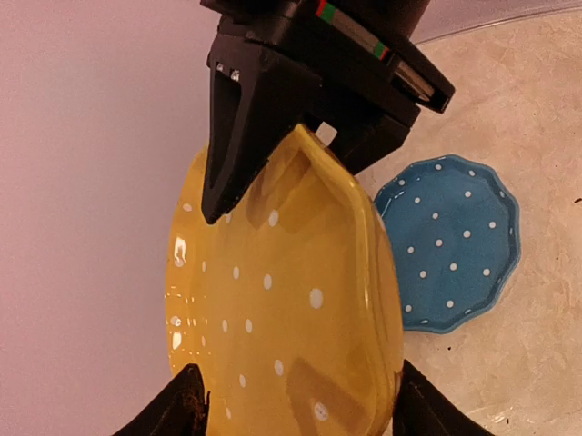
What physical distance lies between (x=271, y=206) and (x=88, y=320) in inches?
17.94

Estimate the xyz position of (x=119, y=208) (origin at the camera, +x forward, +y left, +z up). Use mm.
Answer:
(454, 269, 16)

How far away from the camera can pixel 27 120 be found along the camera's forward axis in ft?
1.15

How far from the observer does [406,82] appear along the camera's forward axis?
0.11m

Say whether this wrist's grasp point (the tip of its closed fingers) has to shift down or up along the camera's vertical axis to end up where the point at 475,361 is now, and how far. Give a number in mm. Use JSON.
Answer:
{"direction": "down", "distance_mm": 87}

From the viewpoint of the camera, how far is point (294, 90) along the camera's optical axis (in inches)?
3.57

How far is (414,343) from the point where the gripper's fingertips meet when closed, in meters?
0.26

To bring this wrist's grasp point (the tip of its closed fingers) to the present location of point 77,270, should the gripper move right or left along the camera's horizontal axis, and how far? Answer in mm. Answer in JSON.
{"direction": "left", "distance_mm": 326}

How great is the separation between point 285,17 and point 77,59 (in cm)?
50.3

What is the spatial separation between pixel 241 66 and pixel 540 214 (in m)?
0.31

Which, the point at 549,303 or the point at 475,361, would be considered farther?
the point at 475,361

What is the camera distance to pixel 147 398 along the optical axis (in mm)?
473

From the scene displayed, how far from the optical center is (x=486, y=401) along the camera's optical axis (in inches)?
8.94

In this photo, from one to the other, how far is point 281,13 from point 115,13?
0.55 meters

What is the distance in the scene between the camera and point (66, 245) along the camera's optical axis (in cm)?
39.8

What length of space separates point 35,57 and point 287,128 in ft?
1.70

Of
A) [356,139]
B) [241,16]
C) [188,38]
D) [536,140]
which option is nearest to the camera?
[241,16]

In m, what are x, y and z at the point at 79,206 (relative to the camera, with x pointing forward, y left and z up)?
(0.412, 0.320, 0.018)

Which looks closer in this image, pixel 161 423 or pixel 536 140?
pixel 161 423

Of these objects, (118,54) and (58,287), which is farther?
(118,54)

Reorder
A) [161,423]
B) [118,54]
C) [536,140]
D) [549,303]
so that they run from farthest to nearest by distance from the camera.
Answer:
[118,54], [536,140], [549,303], [161,423]

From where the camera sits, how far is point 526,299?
0.24 metres

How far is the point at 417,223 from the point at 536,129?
0.595ft

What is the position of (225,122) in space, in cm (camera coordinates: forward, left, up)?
(12.8, 2.8, 4.0)

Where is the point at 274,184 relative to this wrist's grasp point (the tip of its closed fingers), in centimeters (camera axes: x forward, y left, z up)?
(2.6, 0.8, 6.3)

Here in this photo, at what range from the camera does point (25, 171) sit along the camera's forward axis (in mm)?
354

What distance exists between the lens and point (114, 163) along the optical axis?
44.6 centimetres
